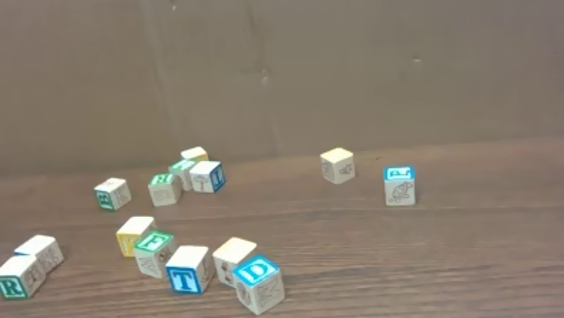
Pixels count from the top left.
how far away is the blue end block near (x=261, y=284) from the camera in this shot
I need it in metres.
Around 0.364m
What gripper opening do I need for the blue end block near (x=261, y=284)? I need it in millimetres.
Around 40mm
